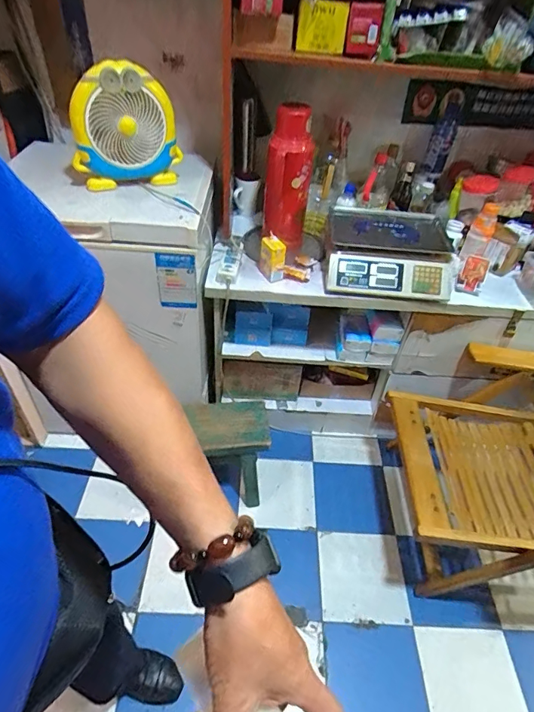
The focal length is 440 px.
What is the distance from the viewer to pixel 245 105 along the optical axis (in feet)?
3.913

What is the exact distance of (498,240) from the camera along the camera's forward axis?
1217mm

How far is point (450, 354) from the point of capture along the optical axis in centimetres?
128.1

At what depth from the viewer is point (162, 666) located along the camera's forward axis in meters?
1.059

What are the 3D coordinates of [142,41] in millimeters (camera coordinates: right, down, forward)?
(-359, -905, 1260)

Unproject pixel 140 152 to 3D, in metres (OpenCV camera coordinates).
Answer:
(-0.311, -0.501, 1.081)

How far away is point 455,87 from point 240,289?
0.790 metres

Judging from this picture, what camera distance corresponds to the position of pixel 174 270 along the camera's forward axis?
1.061 metres

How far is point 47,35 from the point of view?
1183 millimetres

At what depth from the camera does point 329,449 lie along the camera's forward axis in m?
1.558

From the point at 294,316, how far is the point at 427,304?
15.36 inches

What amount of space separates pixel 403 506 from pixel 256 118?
4.093ft

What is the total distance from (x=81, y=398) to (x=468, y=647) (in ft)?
4.243

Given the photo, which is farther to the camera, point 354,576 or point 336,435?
point 336,435

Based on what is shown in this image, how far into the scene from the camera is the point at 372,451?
1.557m

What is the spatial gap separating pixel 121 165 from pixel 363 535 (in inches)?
48.45

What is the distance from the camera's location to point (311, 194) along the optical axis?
4.359ft

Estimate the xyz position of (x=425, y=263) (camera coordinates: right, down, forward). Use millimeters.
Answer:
(409, -239, 1135)

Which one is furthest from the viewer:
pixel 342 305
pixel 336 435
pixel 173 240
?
pixel 336 435

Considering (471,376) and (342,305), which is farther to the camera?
(471,376)

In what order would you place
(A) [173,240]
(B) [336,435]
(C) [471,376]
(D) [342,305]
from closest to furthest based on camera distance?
(A) [173,240], (D) [342,305], (C) [471,376], (B) [336,435]

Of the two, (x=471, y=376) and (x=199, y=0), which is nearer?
(x=199, y=0)

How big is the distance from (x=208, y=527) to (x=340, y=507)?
1.203 m
